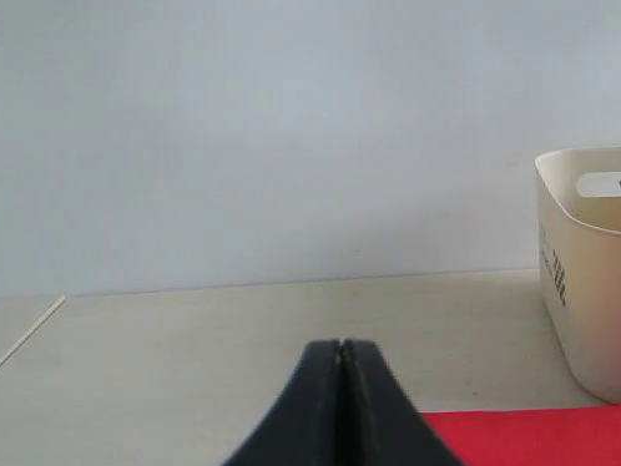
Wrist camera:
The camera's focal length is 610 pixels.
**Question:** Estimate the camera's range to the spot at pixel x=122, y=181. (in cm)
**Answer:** The camera is separated from the spot at pixel x=122, y=181 by 64.2 centimetres.

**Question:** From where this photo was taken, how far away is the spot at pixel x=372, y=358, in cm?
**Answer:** The spot at pixel x=372, y=358 lies at roughly 10.5 centimetres from the camera.

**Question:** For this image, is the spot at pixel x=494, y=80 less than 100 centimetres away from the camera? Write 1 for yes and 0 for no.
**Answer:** 1

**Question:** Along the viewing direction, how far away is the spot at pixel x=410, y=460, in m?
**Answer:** Seen from the camera, the spot at pixel x=410, y=460 lies at a depth of 0.076 metres.

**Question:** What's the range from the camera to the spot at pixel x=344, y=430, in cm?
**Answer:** Measured from the camera, the spot at pixel x=344, y=430 is 9.9 centimetres away.

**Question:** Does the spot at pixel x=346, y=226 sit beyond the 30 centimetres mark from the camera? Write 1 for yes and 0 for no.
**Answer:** 1

